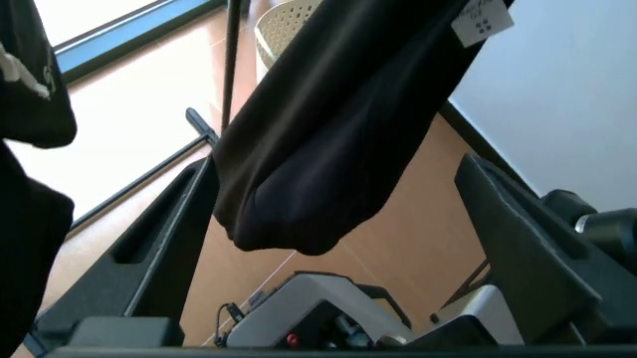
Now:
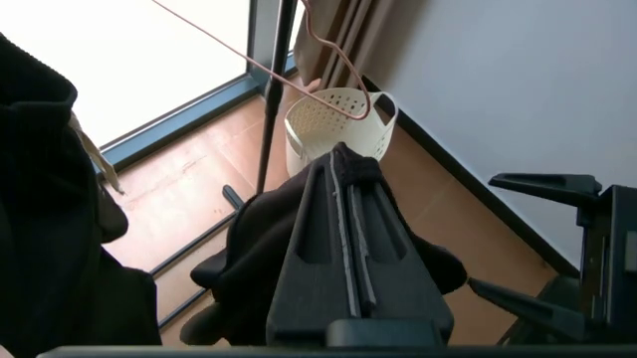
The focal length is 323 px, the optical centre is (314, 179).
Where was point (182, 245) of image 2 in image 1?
[142, 171]
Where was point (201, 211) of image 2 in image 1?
[162, 135]
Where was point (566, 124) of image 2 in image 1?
[559, 53]
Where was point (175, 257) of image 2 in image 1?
[134, 184]
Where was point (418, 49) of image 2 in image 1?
out of view
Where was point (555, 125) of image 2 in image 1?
[547, 54]
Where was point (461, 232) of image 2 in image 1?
[437, 167]
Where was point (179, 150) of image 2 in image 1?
[133, 65]
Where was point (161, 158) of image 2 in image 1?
[112, 73]
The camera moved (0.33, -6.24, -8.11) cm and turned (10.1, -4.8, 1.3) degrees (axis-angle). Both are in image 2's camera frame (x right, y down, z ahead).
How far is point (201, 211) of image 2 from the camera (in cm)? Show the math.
In image 1: (162, 135)
Lens distortion: small
Corrected for the turn = (162, 135) rotated by (-10.1, 4.8, -1.3) degrees = (195, 196)
Shift in y = 196 − 211 = -15 px
Pixels from centre = 196 − 179 = 17 px
Depth = (focal length × move down − pixels from centre × move ahead) ÷ shift = (323 × (-6.24) − 17 × (-8.11)) ÷ (-15) = (-2015.52 − (-137.87)) ÷ (-15) = -1877.65 ÷ (-15) = 125.2 cm
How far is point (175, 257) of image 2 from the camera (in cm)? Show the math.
In image 1: (134, 184)
Lens distortion: small
Corrected for the turn = (134, 184) rotated by (-10.1, 4.8, -1.3) degrees = (166, 244)
Shift in y = 244 − 257 = -13 px
Pixels from centre = 244 − 179 = 65 px
Depth = (focal length × move down − pixels from centre × move ahead) ÷ shift = (323 × (-6.24) − 65 × (-8.11)) ÷ (-13) = (-2015.52 − (-527.15)) ÷ (-13) = -1488.37 ÷ (-13) = 114.5 cm
